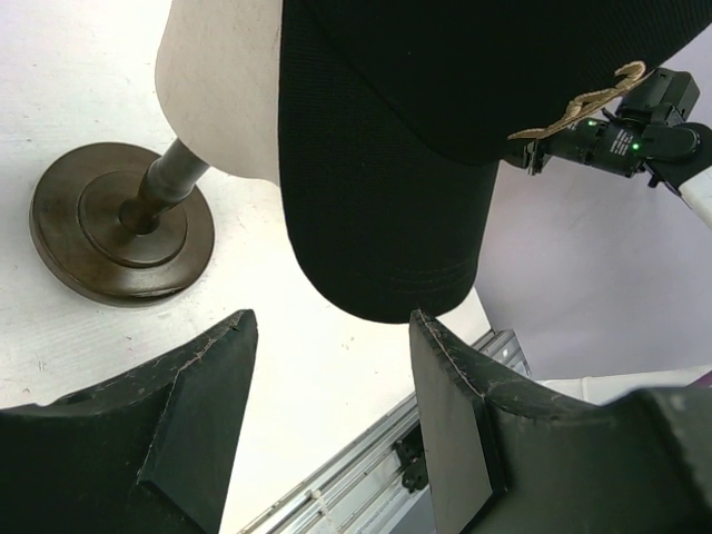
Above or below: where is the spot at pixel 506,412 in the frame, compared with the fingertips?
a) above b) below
b
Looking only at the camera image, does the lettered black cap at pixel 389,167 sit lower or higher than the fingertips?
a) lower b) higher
b
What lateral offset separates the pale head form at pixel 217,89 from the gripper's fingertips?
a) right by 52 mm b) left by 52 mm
b
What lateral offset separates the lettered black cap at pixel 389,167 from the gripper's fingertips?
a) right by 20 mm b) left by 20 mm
a
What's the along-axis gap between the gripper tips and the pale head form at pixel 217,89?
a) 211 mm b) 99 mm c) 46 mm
b
